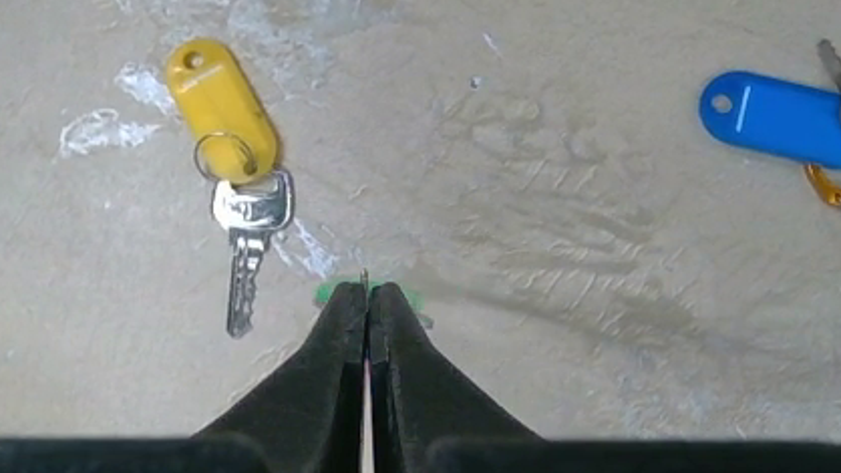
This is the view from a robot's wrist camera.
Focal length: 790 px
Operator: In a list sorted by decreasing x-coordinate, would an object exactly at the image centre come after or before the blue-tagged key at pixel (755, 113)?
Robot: after
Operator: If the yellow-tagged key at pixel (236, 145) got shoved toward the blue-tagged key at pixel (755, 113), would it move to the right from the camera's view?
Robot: yes
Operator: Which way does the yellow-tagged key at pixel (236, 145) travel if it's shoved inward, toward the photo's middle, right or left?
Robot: right
